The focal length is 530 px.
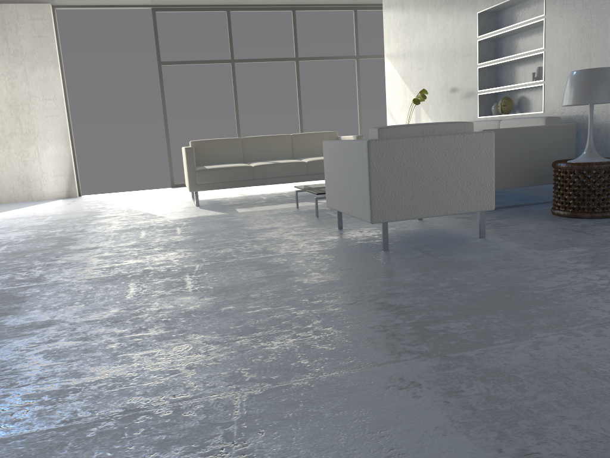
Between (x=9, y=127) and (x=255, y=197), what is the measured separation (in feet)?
11.8

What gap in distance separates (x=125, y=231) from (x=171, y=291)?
1.94 m

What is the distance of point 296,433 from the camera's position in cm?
116

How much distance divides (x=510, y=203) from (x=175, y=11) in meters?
5.43

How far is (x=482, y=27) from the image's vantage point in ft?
16.6

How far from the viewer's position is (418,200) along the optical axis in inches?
111

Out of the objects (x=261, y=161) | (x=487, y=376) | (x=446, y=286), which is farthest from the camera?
(x=261, y=161)

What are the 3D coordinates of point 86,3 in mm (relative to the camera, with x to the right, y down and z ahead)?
(-2852, -2937, 6900)

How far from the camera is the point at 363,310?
1928 millimetres

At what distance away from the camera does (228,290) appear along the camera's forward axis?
2293 millimetres

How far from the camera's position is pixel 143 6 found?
716 centimetres

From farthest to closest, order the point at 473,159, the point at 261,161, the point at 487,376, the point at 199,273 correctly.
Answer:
the point at 261,161, the point at 473,159, the point at 199,273, the point at 487,376

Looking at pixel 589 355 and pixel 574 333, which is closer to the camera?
pixel 589 355

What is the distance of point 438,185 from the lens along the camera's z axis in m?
2.85

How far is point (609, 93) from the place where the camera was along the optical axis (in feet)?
10.6

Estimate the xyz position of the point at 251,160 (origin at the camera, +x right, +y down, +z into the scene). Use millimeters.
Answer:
(-602, -777, 5967)

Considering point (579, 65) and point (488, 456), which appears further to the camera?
point (579, 65)

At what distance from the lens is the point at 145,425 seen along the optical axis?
1.24m

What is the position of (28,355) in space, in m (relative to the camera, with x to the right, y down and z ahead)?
(-0.90, 0.41, 1.72)

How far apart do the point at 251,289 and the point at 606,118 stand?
9.66 ft

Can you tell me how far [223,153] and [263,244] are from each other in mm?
2884

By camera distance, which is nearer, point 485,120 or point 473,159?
point 473,159

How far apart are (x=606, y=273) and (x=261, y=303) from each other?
1.42 metres
